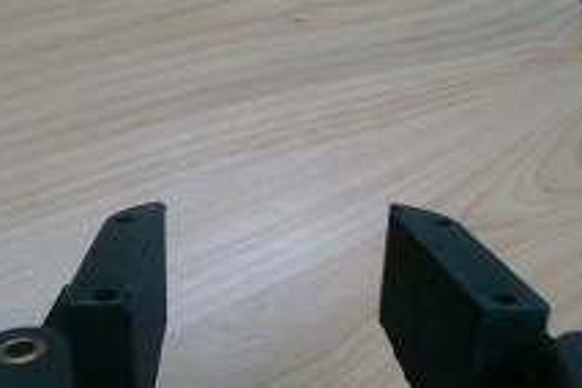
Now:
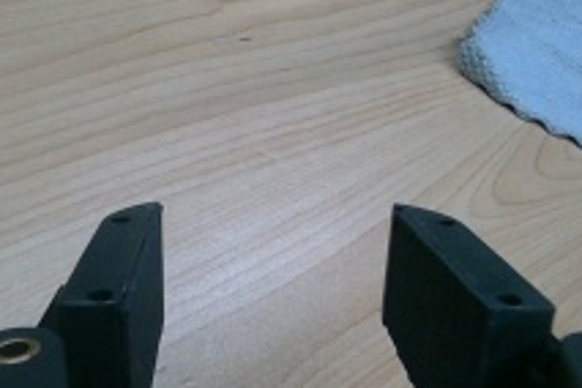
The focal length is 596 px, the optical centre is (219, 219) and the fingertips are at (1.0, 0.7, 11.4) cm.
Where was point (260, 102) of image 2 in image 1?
[314, 82]
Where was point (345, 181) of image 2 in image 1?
[396, 161]
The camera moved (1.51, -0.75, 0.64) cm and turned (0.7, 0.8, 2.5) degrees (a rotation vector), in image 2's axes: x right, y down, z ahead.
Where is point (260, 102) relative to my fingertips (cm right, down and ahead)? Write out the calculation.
In image 1: (314, 82)
Lens distortion: small
With the camera's turn undone = (314, 82) rotated by (-0.7, -0.8, -2.5) degrees = (299, 86)
Parallax in x = 299 - 260 = 39 px
Pixels from centre = 299 - 219 = 80 px
Depth = (focal length · move right - pixels from centre · move ahead) / parallax = (596 · 1.51 - 80 · 0.64) / 39 = (899.96 - 51.2) / 39 = 848.76 / 39 = 21.8 cm
Right of the camera = (x - centre x) · depth / focal length = (260 - 219) · 21.8 / 596 = 1.5 cm
Down from the camera = (y - centre y) · depth / focal length = (102 - 219) · 21.8 / 596 = -4.3 cm
From the fingertips = (right, down, depth) - fingertips = (1.5, -4.3, 21.8) - (1.0, 0.7, 11.4) = (0.5, -5.0, 10.4) cm
Between the fingers? no
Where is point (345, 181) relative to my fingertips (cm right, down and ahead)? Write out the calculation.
In image 1: (396, 161)
Lens distortion: small
With the camera's turn undone = (396, 161) rotated by (-0.7, -0.8, -2.5) degrees = (384, 161)
Parallax in x = 384 - 345 = 39 px
Pixels from centre = 384 - 219 = 165 px
Depth = (focal length · move right - pixels from centre · move ahead) / parallax = (596 · 1.51 - 165 · 0.64) / 39 = (899.96 - 105.6) / 39 = 794.36 / 39 = 20.4 cm
Right of the camera = (x - centre x) · depth / focal length = (345 - 219) · 20.4 / 596 = 4.3 cm
Down from the camera = (y - centre y) · depth / focal length = (181 - 219) · 20.4 / 596 = -1.3 cm
From the fingertips = (right, down, depth) - fingertips = (4.3, -1.3, 20.4) - (1.0, 0.7, 11.4) = (3.3, -2.0, 9.0) cm
Between the fingers? no
